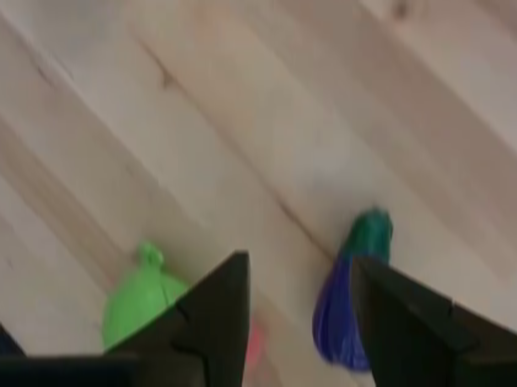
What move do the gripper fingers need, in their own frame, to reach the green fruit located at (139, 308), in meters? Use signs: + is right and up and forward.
-0.073, -0.059, 0.064
